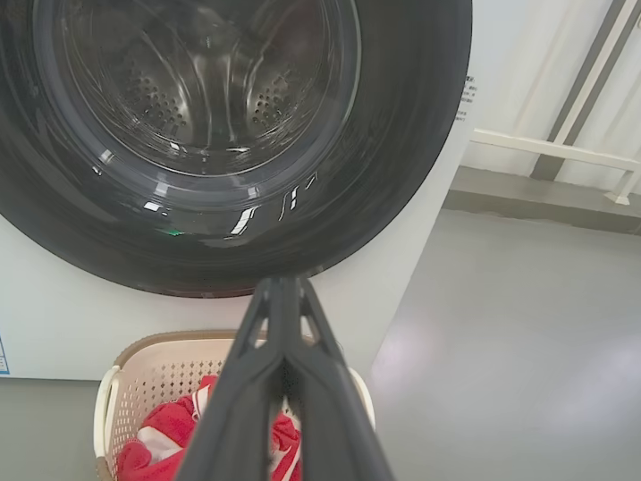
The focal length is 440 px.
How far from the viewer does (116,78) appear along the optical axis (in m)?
0.430

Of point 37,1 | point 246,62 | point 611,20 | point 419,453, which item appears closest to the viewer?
point 37,1

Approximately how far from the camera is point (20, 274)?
1.518 ft

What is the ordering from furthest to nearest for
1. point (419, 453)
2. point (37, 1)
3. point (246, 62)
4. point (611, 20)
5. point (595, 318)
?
point (611, 20), point (595, 318), point (419, 453), point (246, 62), point (37, 1)

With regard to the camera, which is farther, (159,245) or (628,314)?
(628,314)

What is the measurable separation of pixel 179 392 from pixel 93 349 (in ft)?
0.408

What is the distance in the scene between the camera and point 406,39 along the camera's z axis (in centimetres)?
37.4

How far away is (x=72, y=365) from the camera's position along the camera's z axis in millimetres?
554

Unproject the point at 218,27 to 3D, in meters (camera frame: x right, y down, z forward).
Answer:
(-0.100, -0.211, 0.411)

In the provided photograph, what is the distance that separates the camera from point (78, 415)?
0.551 m

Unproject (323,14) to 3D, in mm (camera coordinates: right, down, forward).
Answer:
(3, -208, 391)

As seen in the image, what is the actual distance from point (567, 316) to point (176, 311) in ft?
2.887

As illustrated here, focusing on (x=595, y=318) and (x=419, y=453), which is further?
(x=595, y=318)

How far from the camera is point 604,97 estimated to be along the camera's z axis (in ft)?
5.003

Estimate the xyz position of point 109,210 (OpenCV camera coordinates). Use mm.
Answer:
(-214, -30, 425)

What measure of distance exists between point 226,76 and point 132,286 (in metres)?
0.248

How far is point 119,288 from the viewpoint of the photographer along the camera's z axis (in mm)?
499

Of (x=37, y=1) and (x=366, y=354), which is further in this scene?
(x=366, y=354)

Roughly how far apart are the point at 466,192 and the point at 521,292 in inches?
19.11

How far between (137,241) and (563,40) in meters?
1.490

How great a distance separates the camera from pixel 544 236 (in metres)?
1.402

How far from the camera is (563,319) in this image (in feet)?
3.319

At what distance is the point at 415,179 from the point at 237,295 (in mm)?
232
